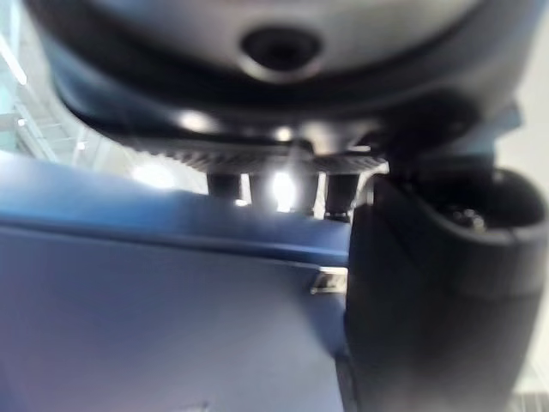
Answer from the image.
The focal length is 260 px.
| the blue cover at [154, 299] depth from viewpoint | 67 mm |
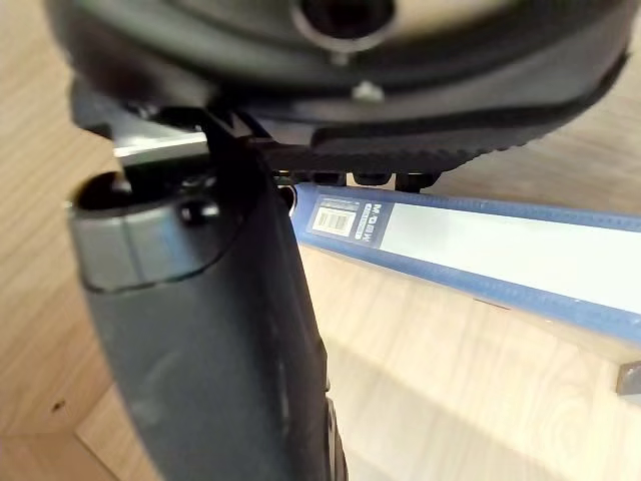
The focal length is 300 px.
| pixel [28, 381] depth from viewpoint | 267 mm |
